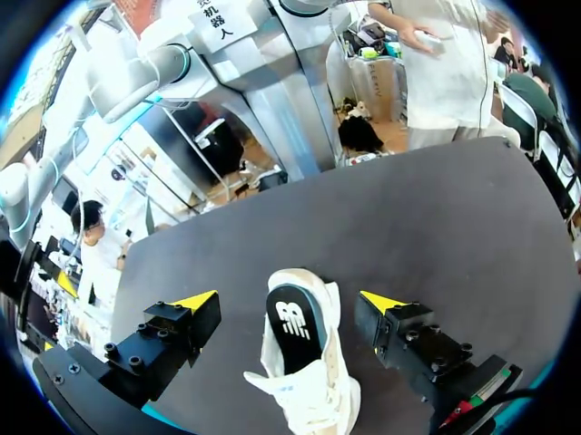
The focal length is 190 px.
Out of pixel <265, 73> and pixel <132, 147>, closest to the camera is pixel <265, 73>.
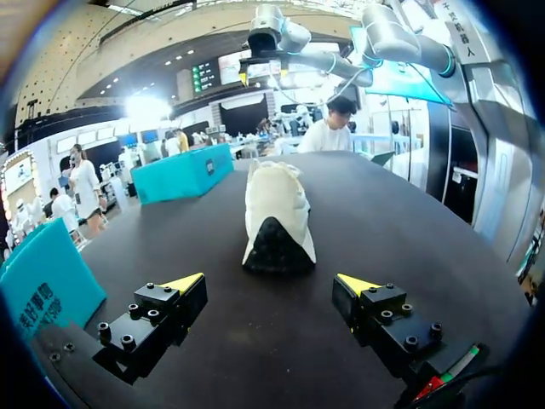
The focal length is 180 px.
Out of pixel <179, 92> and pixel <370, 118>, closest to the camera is pixel <370, 118>.
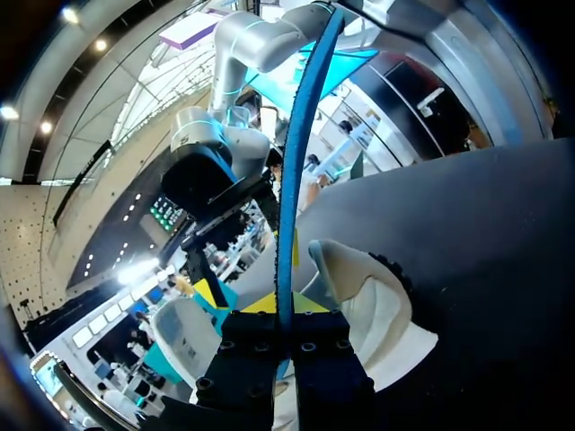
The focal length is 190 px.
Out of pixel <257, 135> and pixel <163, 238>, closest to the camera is pixel <257, 135>.
